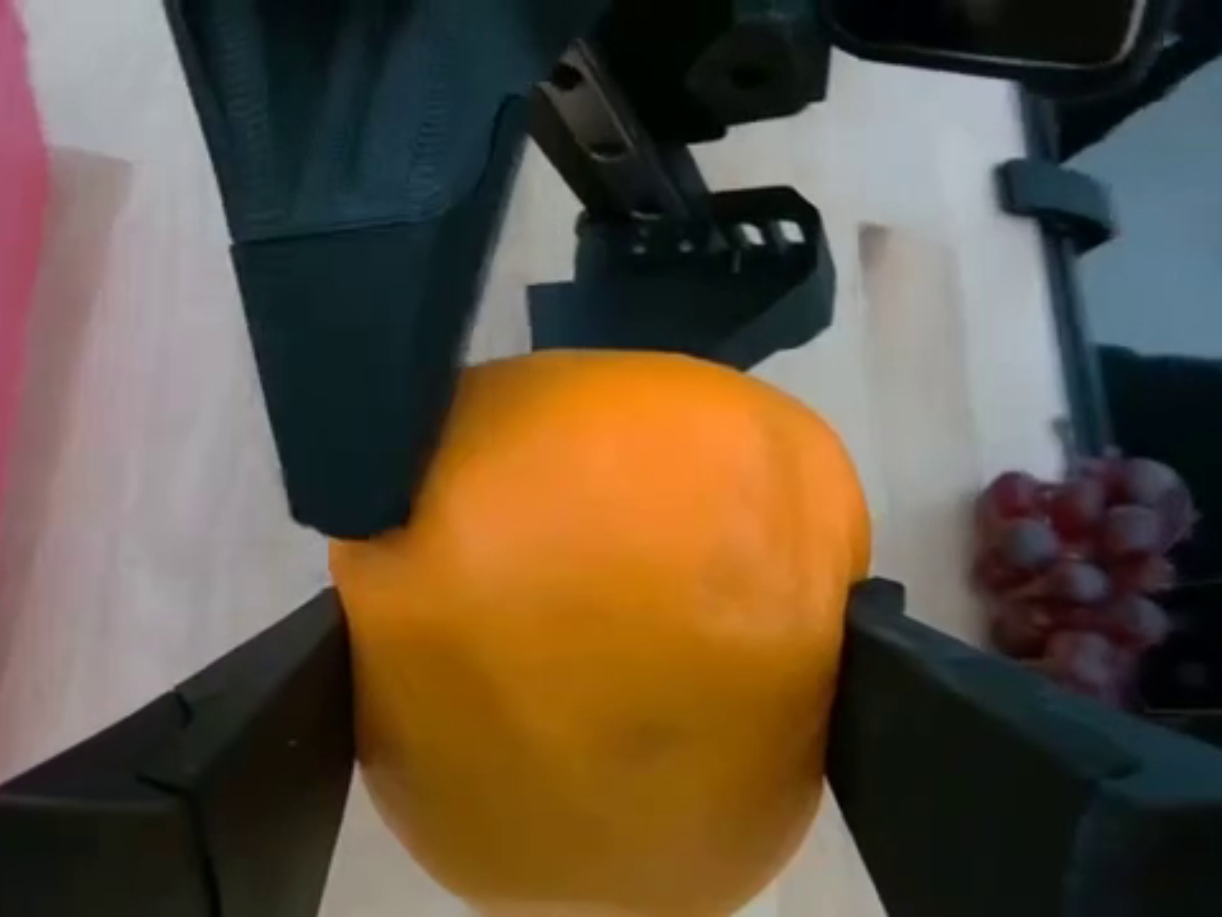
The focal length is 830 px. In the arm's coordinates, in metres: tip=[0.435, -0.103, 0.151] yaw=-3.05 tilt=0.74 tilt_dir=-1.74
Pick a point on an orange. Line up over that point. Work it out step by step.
Orange: pixel (609, 627)
Where the gripper would land: (574, 611)
Error right in the image ≈ -0.005 m, after correcting for the viewing angle (in raw pixels, the point is right of the landing spot)
Error up in the image ≈ -0.007 m
Image right, in the arm's axes = (cos(yaw), sin(yaw)) = (cos(-3.05), sin(-3.05)) = (-0.996, -0.091)
Image up, in the arm's axes = (-sin(yaw), cos(yaw)) = (0.091, -0.996)
Move = error right · image right + error up · image up = -0.005 · (-0.996, -0.091) + (-0.007) · (0.091, -0.996) = (0.004, 0.007) m
Goal = tip + move = (0.435, -0.103) + (0.004, 0.007) = (0.439, -0.096) m
Distance to move = √(0.004² + 0.007²) = 0.008 m
Lined up already (within 0.02 m)? 0.008 < 0.02, so yes
